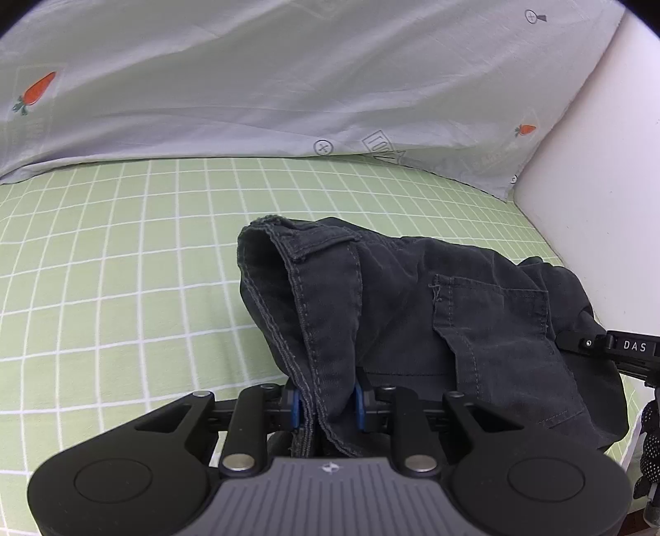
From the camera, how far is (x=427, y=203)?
0.471 meters

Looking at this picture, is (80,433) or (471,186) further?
(471,186)

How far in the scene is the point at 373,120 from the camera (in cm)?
42.6

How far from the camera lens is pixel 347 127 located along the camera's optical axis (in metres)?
0.425

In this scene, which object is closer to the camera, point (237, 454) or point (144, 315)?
point (237, 454)

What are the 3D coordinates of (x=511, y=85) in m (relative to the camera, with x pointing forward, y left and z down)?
(0.380, -0.332, -0.390)

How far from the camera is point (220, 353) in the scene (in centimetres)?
22.3

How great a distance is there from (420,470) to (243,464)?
3.8cm

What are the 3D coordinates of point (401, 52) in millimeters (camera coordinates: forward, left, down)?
(335, -109, -368)

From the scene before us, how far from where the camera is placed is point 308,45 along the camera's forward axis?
1.021ft

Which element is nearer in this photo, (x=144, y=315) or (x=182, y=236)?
(x=144, y=315)

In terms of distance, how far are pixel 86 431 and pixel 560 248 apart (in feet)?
2.856

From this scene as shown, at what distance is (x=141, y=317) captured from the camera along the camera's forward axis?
215mm

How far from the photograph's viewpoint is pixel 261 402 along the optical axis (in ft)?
0.299

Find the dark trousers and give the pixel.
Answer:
(413,313)

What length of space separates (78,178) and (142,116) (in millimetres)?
118

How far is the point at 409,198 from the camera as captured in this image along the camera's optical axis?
0.461 metres

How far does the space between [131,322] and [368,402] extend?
0.663ft
